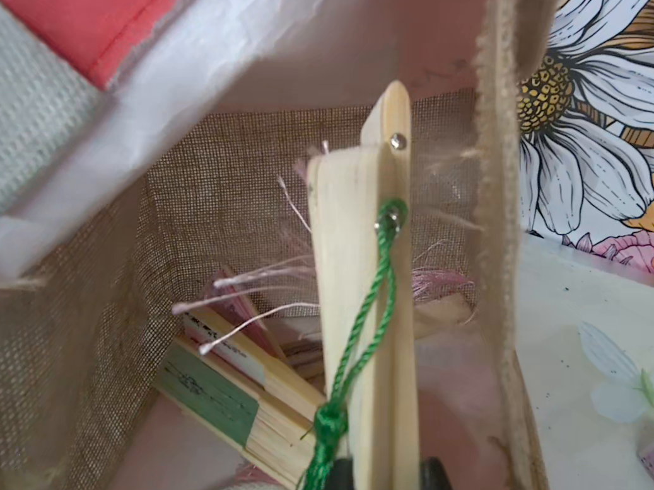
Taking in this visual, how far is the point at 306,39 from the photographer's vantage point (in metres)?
0.115

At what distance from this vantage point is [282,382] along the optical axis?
28.2 centimetres

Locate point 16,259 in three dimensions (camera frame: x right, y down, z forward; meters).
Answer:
(-0.085, 0.003, 0.132)

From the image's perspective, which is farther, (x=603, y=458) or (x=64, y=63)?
(x=603, y=458)

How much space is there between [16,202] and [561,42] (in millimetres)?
379

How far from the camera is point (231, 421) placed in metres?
0.292

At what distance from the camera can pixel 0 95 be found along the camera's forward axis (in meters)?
0.102

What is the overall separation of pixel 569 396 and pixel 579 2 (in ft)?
0.947

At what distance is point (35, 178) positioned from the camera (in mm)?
111

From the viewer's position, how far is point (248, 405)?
0.288 metres

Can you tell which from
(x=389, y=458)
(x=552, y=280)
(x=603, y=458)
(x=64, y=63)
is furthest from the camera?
(x=552, y=280)

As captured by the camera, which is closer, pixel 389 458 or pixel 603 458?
pixel 389 458

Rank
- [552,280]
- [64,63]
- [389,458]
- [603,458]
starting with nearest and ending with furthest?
[389,458], [64,63], [603,458], [552,280]

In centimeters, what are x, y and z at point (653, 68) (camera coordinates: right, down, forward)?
(26.4, -13.3, 30.5)

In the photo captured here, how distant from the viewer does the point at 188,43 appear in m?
0.107

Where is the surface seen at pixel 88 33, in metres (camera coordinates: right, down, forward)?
(-0.052, -0.044, 0.103)

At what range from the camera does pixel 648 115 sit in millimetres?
325

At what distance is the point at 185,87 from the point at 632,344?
38.0 cm

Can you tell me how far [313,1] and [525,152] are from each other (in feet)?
1.182

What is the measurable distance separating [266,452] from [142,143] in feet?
0.716

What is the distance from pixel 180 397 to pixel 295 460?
92 millimetres

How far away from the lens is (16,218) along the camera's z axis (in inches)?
4.74

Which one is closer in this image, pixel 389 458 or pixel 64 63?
pixel 389 458
